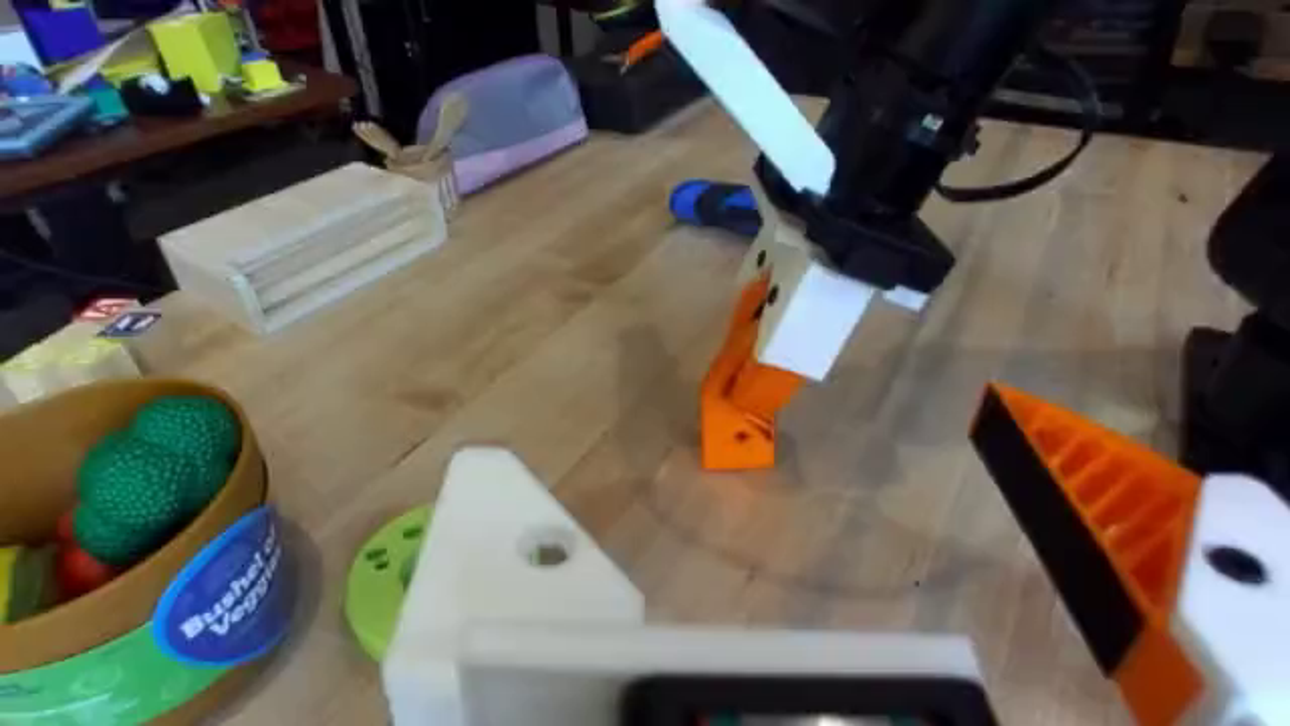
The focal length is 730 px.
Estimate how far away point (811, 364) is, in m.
0.336
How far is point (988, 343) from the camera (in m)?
0.496
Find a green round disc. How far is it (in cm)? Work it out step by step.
Position in the image: (383, 567)
Edges: (358, 639), (399, 516)
Size in pixels = √((399 - 358)² + (639 - 516)²) = 130 px
Real size ≈ 6.2 cm
Distance from the camera = focal length × real size / size in pixels = 730 × 6.2 / 130 = 34.8 cm
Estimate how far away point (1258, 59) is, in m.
1.451
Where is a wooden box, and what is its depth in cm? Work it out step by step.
Position in the image: (279, 255)
Edges: (192, 294), (438, 199)
Size in pixels = √((438 - 192)² + (294 - 199)²) = 264 px
Real size ≈ 20.4 cm
Distance from the camera = focal length × real size / size in pixels = 730 × 20.4 / 264 = 56.4 cm
